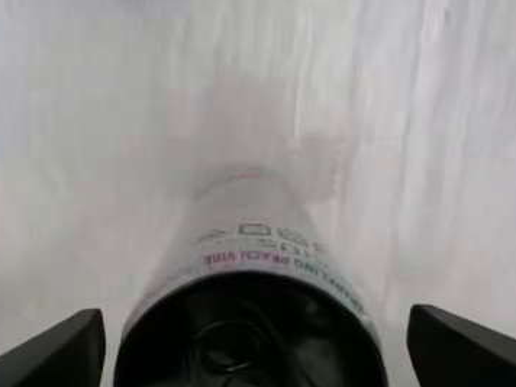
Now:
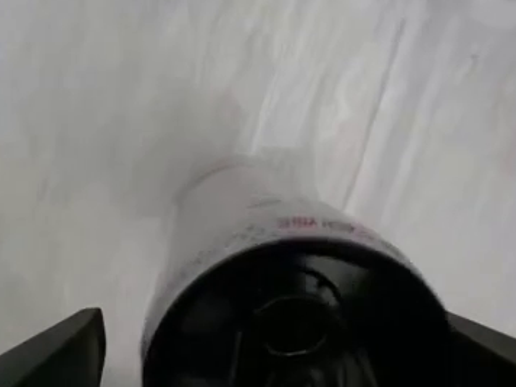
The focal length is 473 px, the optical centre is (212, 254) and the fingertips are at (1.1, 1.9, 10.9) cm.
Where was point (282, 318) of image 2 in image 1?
[219, 340]
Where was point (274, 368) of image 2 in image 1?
[221, 380]
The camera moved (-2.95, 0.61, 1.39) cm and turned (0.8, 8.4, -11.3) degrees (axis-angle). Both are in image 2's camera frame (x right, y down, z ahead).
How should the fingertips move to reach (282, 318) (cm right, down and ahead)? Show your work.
Same point in image 1: (219, 340)
Lens distortion: small
Corrected for the turn = (219, 340) rotated by (-0.8, -8.4, 11.3) degrees = (132, 341)
Shift in x = 132 - 282 = -150 px
Pixels from centre = 132 - 212 = -80 px
Depth = (focal length * move right - pixels from centre * move ahead) / shift = (473 * (-2.95) - (-80) * 1.39) / (-150) = (-1395.35 - (-111.2)) / (-150) = -1284.15 / (-150) = 8.6 cm
Right of the camera = (x - centre x) * depth / focal length = (282 - 212) * 8.6 / 473 = 1.3 cm
Down from the camera = (y - centre y) * depth / focal length = (318 - 254) * 8.6 / 473 = 1.2 cm
From the fingertips = (right, down, depth) - fingertips = (1.3, 1.2, 8.6) - (1.1, 1.9, 10.9) = (0.2, -0.7, -2.3) cm
Between the fingers? maybe
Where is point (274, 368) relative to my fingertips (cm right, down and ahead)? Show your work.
Same point in image 1: (221, 380)
Lens distortion: small
Corrected for the turn = (221, 380) rotated by (-0.8, -8.4, 11.3) degrees = (126, 381)
Shift in x = 126 - 274 = -148 px
Pixels from centre = 126 - 212 = -86 px
Depth = (focal length * move right - pixels from centre * move ahead) / shift = (473 * (-2.95) - (-86) * 1.39) / (-148) = (-1395.35 - (-119.54)) / (-148) = -1275.81 / (-148) = 8.6 cm
Right of the camera = (x - centre x) * depth / focal length = (274 - 212) * 8.6 / 473 = 1.1 cm
Down from the camera = (y - centre y) * depth / focal length = (368 - 254) * 8.6 / 473 = 2.1 cm
From the fingertips = (right, down, depth) - fingertips = (1.1, 2.1, 8.6) - (1.1, 1.9, 10.9) = (0.0, 0.2, -2.3) cm
Between the fingers? yes
